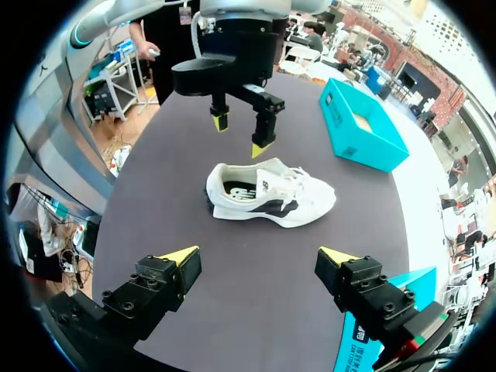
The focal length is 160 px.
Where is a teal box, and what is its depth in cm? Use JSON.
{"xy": [360, 128], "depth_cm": 37.3}
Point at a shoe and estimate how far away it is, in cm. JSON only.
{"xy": [267, 194], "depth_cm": 27.6}
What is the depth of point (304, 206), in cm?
32.2
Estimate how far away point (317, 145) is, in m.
0.499
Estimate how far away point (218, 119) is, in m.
0.249
